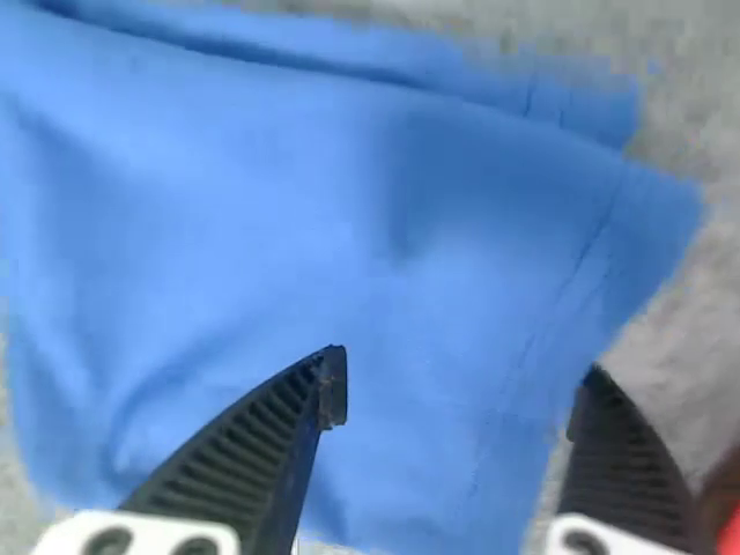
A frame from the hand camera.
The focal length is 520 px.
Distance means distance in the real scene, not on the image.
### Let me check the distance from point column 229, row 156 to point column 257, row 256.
2.9 cm

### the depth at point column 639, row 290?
15.5 cm

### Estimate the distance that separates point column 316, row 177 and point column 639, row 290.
10.0 cm

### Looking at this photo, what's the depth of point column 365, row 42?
13.5 cm

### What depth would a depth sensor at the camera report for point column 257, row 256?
15.2 cm

